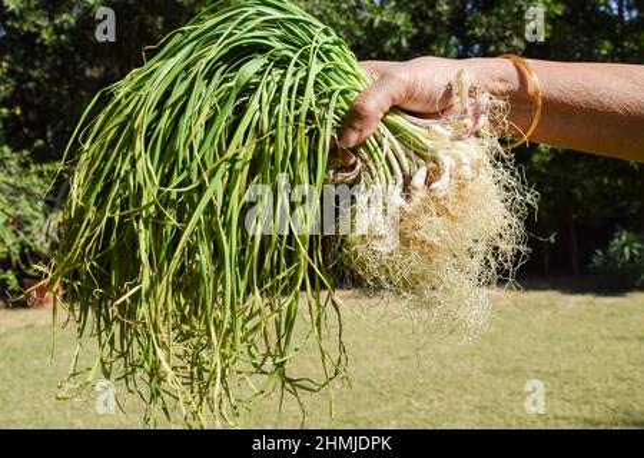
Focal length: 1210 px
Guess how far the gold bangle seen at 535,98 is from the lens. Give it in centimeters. 92.1 centimeters
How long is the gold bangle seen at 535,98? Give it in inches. 2.4 inches
